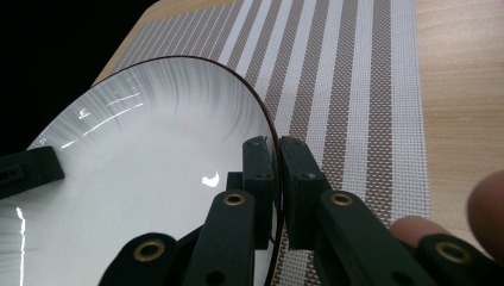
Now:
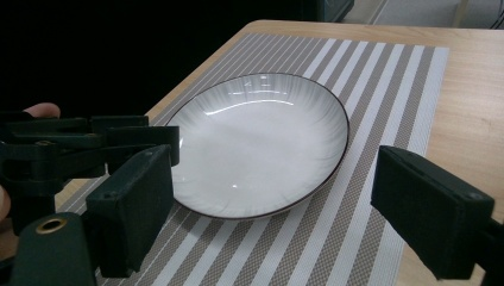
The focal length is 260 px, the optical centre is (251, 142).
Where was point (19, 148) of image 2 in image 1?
moved
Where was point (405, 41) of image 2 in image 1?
out of view
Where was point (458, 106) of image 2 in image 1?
[452, 50]
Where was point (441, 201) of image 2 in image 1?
on the gripper
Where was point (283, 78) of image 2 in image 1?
[177, 81]
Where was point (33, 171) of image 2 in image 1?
moved
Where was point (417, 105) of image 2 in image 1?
[389, 65]
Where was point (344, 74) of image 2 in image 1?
[272, 45]
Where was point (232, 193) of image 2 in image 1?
out of view
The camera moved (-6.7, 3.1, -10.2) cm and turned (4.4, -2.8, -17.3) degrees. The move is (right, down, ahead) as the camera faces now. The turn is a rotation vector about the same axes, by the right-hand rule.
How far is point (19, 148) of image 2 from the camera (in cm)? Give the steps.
Same point in image 1: it moved, so can't triangulate
Depth ≈ 10.3 cm
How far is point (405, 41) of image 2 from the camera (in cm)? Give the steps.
Same point in image 1: out of view, so can't triangulate
Depth ≈ 34.1 cm
